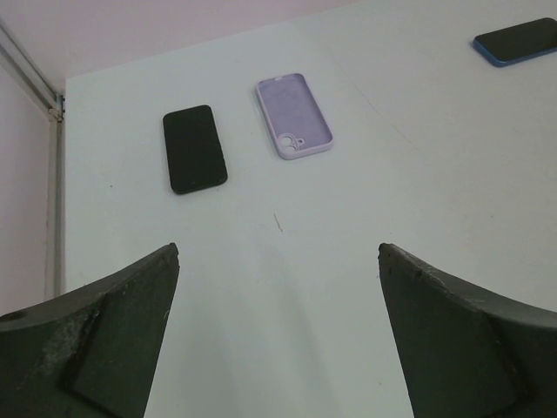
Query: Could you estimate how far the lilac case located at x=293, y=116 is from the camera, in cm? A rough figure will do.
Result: Around 47 centimeters
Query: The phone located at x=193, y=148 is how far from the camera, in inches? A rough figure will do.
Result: Around 18 inches
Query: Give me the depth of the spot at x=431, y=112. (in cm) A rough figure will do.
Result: Around 47 centimeters
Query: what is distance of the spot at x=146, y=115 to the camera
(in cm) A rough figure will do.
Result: Around 50 centimeters
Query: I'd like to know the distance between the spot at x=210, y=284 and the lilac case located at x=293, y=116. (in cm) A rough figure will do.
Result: Around 26 centimeters
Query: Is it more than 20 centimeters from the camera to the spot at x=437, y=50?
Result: Yes
